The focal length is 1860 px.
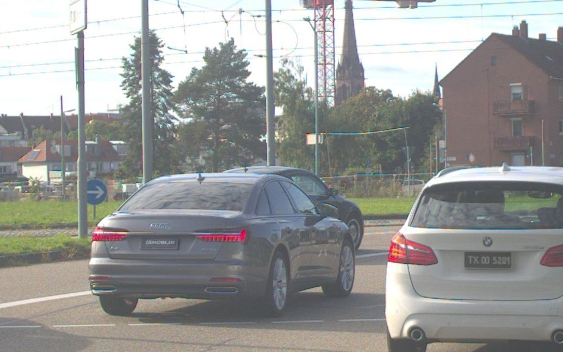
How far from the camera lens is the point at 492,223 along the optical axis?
526 inches

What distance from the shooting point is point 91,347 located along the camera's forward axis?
15907mm

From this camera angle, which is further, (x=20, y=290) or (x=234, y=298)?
(x=20, y=290)

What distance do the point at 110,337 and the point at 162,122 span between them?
1883 inches

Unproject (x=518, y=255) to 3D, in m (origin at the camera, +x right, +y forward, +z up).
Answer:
(1.70, 13.33, -0.57)

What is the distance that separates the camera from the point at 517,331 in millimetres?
13234

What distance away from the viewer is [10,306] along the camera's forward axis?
66.7 ft

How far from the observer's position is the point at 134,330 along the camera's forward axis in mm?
17388

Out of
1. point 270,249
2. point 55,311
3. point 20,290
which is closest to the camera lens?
point 270,249

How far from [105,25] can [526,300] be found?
1886cm

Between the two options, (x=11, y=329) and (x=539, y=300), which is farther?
(x=11, y=329)

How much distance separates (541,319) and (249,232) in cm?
509

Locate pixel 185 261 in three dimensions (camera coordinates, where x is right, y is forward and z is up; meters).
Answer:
(-0.92, 17.78, -0.81)

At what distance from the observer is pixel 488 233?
44.1 ft

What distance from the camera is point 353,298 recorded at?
69.8 ft

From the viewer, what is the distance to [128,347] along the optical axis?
15.8 m

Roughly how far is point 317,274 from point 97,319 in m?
2.49

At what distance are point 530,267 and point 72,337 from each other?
5.02 m

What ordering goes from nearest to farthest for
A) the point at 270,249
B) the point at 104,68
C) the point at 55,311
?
the point at 270,249, the point at 55,311, the point at 104,68

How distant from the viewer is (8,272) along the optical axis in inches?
1037

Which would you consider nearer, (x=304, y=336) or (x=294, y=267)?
(x=304, y=336)

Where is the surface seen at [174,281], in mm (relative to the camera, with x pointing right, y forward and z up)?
(-1015, 17767, -993)

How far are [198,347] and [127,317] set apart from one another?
117 inches
